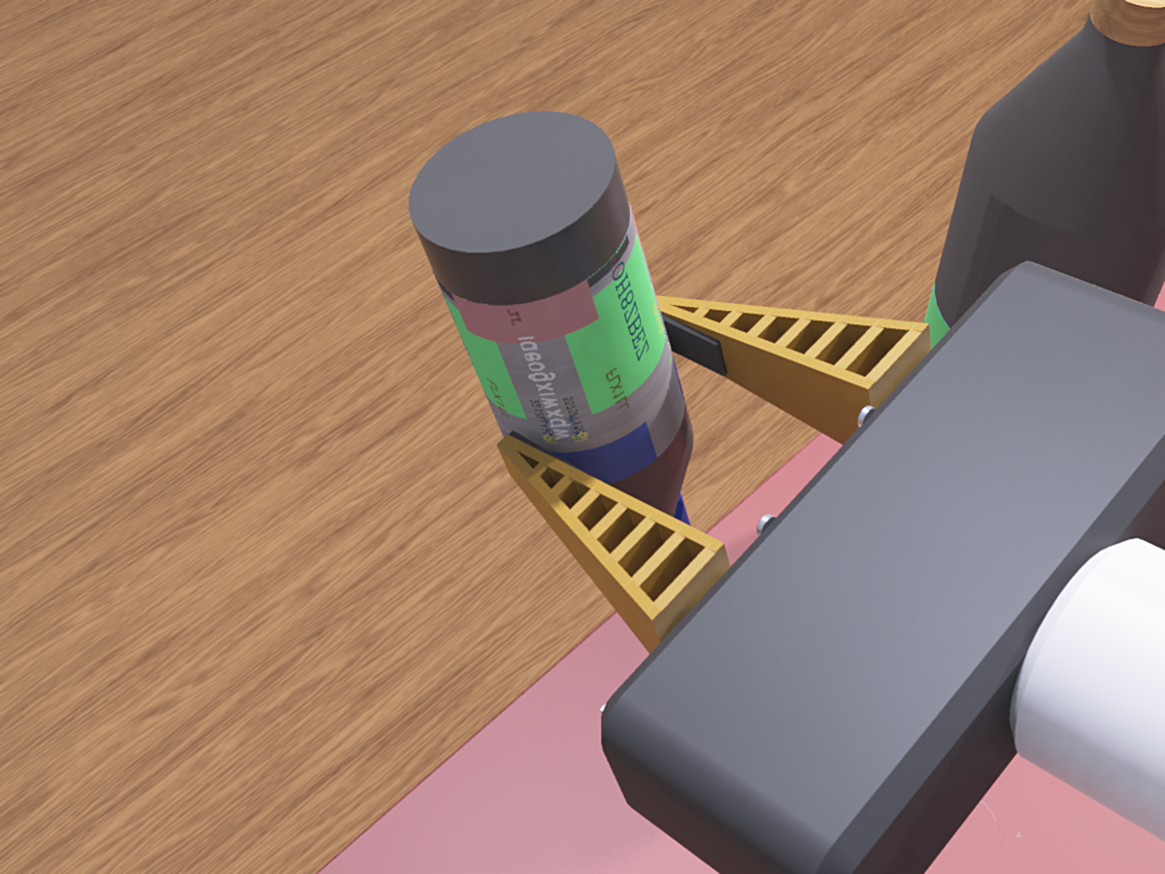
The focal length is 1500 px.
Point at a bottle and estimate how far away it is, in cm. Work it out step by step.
Pixel: (557, 298)
Endpoints: (470, 357), (658, 303)
Apparent size = √((658 - 470)² + (357 - 303)²) = 196 px
True size ≈ 4.4 cm
Distance from the camera = focal length · true size / apparent size = 1500 · 4.4 / 196 = 33.7 cm
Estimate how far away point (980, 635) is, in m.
0.270
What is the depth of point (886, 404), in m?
0.312
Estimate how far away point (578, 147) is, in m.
0.318
